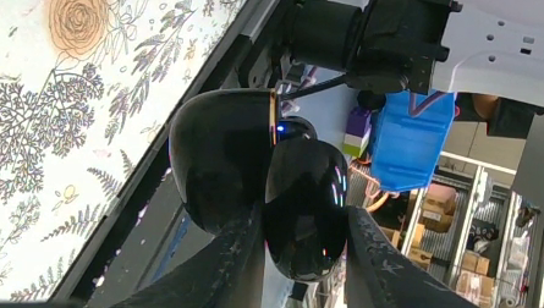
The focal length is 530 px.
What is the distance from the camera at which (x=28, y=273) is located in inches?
10.63

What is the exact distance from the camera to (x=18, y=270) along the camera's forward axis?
263 mm

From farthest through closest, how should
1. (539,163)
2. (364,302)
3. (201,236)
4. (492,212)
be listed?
(492,212) → (539,163) → (201,236) → (364,302)

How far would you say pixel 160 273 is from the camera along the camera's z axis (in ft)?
1.324

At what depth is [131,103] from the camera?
312mm

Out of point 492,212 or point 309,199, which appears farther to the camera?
point 492,212

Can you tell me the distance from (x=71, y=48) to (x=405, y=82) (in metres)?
0.279

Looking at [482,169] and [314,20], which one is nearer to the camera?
[314,20]

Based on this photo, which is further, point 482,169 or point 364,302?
point 482,169

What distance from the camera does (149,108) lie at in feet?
1.087

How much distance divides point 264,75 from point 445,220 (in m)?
3.965

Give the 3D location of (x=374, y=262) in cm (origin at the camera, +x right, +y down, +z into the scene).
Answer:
(2.0, 2.0, 9.9)

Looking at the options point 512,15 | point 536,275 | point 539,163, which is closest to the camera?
point 512,15

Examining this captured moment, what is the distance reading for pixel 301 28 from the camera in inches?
18.87

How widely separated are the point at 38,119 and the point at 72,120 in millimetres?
22

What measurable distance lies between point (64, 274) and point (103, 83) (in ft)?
0.352

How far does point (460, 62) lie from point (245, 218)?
1.100 ft

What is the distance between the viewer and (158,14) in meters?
0.312

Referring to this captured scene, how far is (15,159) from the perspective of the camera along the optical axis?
242 mm

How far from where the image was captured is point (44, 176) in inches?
10.32

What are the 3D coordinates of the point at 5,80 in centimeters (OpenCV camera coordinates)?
(-11.0, -3.1, 22.5)

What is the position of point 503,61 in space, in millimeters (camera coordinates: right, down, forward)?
(183, -73, 402)

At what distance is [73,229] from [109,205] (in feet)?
0.096
